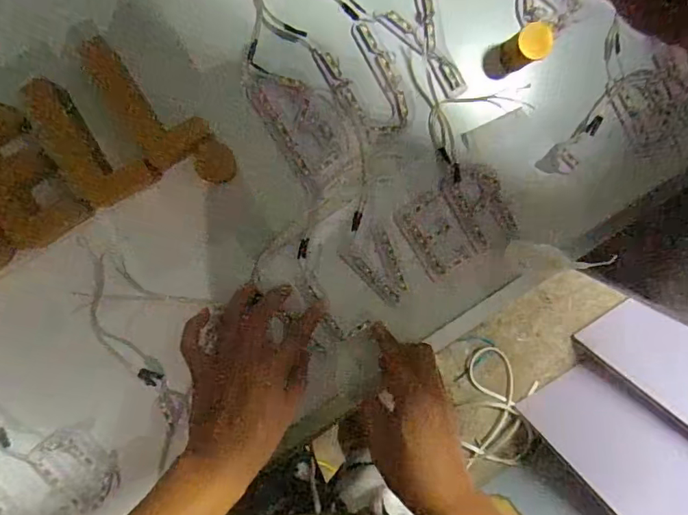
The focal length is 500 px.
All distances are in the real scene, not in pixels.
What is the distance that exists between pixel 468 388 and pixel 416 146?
1.000 metres

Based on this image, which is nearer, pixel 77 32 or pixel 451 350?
pixel 77 32

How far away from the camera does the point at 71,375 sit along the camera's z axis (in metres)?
0.461

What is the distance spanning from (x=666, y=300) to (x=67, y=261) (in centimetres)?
65.7

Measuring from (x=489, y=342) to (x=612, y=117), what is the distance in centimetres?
89.3

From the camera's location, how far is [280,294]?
471mm

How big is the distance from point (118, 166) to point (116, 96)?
0.200 feet

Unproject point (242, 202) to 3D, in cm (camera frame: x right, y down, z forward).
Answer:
(-9.5, -5.2, 47.0)

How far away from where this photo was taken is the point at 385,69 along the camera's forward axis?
468 mm

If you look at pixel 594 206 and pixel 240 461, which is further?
pixel 594 206

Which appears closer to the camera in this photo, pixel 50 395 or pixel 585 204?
pixel 50 395

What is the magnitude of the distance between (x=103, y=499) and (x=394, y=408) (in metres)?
0.288

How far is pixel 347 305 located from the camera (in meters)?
0.486

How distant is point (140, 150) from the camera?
44.9 centimetres

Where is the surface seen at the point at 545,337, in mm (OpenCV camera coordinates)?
(540, 215, 1330)

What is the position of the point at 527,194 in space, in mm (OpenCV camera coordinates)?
(189, -65, 510)

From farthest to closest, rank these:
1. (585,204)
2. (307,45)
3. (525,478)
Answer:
1. (525,478)
2. (585,204)
3. (307,45)

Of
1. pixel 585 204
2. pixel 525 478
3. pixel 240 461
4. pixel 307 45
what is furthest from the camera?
pixel 525 478

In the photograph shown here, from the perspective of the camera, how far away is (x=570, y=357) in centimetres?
134.8

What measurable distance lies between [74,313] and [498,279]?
16.14 inches

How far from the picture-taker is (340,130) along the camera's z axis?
47.1 centimetres

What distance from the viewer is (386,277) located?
0.488 m

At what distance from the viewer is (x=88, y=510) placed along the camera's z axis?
46.6 centimetres
